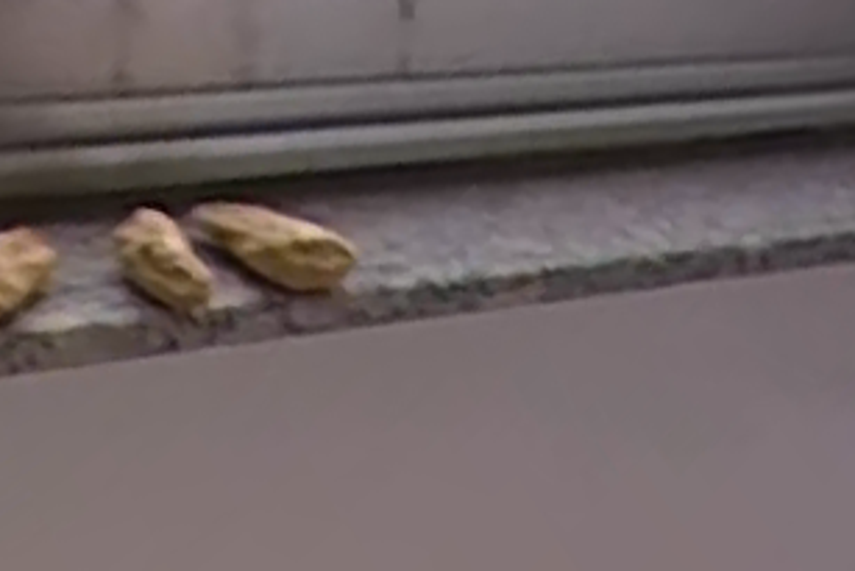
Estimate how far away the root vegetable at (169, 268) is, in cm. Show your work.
Endpoints: (126, 218), (200, 317)
Physical size ~ 4.5 cm
Size in pixels = sqrt((200 - 126)**2 + (317 - 218)**2) = 124 px
Focal length ~ 1660 px
Distance from the camera = focal length * physical size / size in pixels = 1660 * 4.5 / 124 = 60.2 cm
